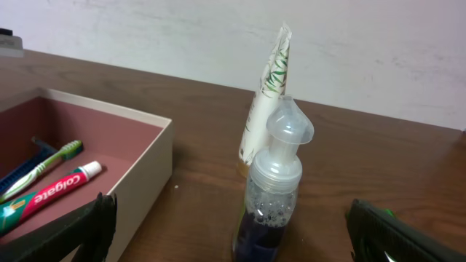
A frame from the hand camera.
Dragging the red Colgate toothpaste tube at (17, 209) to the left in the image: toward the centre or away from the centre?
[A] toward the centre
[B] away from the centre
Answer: [B]
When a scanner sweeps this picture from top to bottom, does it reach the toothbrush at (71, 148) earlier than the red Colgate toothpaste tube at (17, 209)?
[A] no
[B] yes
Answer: [B]
